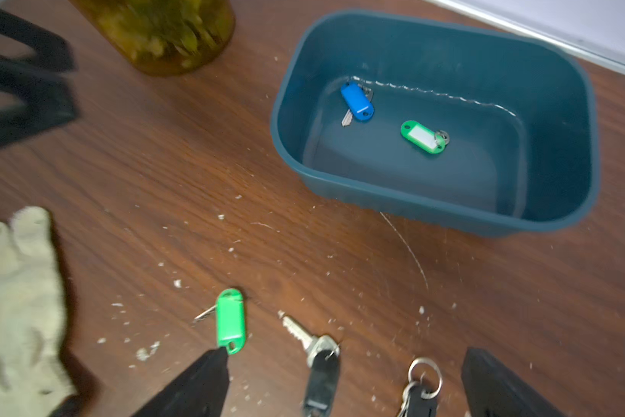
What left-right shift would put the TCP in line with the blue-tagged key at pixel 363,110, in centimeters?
3.1 centimeters right.
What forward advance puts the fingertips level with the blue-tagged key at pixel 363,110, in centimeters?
24.2 centimeters.
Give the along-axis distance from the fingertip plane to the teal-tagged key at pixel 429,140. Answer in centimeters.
20.9 centimeters.
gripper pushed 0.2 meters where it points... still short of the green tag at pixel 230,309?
No.
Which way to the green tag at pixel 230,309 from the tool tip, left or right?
Left.
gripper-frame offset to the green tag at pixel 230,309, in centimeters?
9.1 centimeters left, then 7.9 centimeters down, then 10.4 centimeters forward.
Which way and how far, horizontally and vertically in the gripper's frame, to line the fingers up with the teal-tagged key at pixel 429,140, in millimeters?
97 millimeters right, then 36 millimeters up.
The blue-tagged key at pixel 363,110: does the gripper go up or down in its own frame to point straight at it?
Up.
